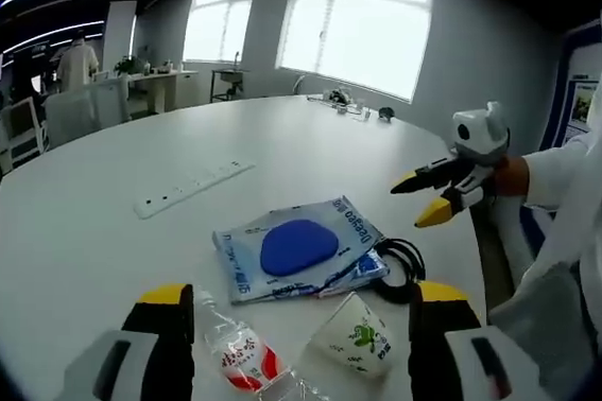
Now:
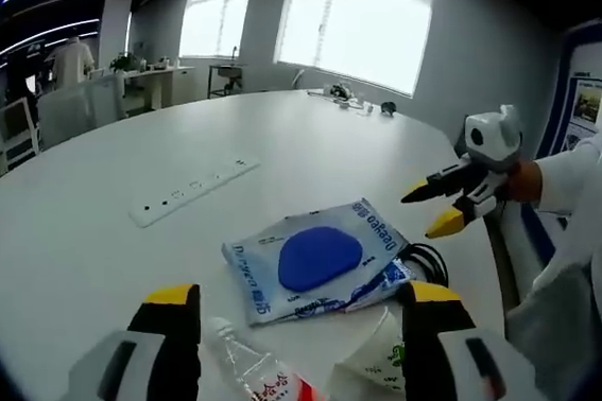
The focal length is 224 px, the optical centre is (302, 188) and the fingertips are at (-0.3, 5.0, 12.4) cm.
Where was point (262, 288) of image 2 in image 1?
[245, 271]
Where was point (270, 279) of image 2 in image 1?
[252, 264]
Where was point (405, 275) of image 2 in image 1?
[377, 265]
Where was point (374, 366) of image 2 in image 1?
[336, 344]
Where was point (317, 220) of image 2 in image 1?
[299, 214]
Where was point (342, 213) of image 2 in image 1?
[322, 209]
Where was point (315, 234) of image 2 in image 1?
[296, 227]
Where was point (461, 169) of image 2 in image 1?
[449, 162]
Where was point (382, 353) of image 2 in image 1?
[345, 332]
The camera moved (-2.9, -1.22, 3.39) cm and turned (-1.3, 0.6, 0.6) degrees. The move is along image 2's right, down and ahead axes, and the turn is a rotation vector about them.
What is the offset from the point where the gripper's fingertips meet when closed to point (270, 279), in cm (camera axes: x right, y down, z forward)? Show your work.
Match in image 1: (252, 264)
Lens distortion: too large to triangulate
Estimated depth ≈ 23.6 cm
Right of the camera ≈ -3.6 cm
Down from the camera ≈ 10.3 cm
Offset = (right, down, depth) − fingertips = (-3.6, 10.3, 23.6) − (-0.3, 5.0, 12.4) = (-3.3, 5.3, 11.2) cm
Would the fingertips close on that exact spot? no
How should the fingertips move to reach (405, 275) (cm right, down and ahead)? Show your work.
Match in image 1: (377, 265)
Lens distortion: too large to triangulate
Estimated depth ≈ 24.6 cm
Right of the camera ≈ 13.0 cm
Down from the camera ≈ 11.0 cm
Offset = (right, down, depth) − fingertips = (13.0, 11.0, 24.6) − (-0.3, 5.0, 12.4) = (13.3, 6.0, 12.2) cm
Would the fingertips close on that exact spot? no
